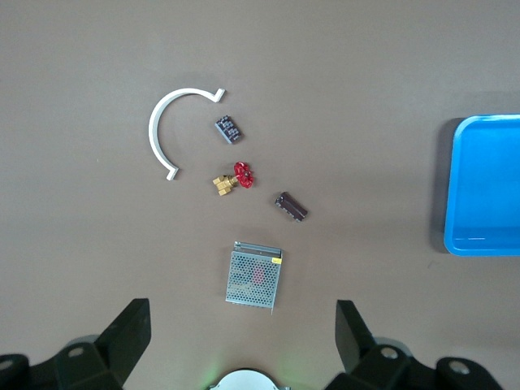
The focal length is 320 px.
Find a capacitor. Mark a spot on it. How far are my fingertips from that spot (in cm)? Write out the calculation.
Where the fingertips would meet: at (242, 317), depth ≈ 16.4 cm
Capacitor: at (292, 207), depth ≈ 60.7 cm
Forward = object depth - fingertip depth = 60.7 - 16.4 = 44.3 cm
Right of the fingertips ≈ 6.7 cm
Down from the fingertips ≈ -4.5 cm
Total distance = √(forward² + right² + down²) = √(44.3² + 6.7² + (-4.5)²) = 45.0 cm
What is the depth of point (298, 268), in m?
0.657
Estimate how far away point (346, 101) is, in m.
0.585
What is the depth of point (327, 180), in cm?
61.7
